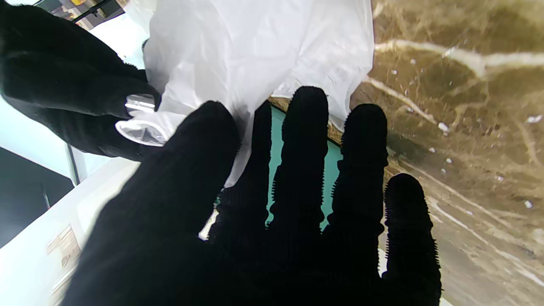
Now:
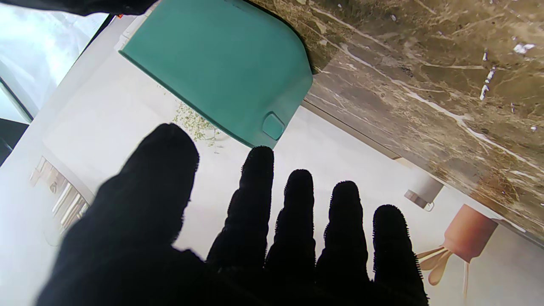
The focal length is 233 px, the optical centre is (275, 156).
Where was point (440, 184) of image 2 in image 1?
out of view
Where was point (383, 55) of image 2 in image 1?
[492, 225]
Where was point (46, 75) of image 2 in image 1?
hidden
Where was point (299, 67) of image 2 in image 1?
hidden
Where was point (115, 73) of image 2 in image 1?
hidden
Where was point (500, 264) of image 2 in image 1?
out of view
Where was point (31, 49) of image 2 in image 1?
hidden
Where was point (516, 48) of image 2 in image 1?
out of view
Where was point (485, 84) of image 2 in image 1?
out of view
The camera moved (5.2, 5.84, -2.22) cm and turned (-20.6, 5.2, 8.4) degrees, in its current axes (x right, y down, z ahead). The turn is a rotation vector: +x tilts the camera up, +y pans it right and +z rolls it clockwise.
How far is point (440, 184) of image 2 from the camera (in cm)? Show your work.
Match in image 1: out of view, so can't triangulate
Depth ≈ 51.3 cm
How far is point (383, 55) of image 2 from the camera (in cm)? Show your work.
Match in image 1: (492, 225)
Lens distortion: small
Without the rotation = (492, 225) rotated by (20.6, -5.2, -8.4) degrees = (454, 110)
Shift in x = 454 - 383 = 71 px
Pixels from centre = 454 - 275 = 179 px
Depth = (focal length × move right - pixels from centre × move ahead) / shift = (233 × 5.2 - 179 × (-2.22)) / 71 = (1211.6 - (-397.38)) / 71 = 1608.98 / 71 = 22.7 cm
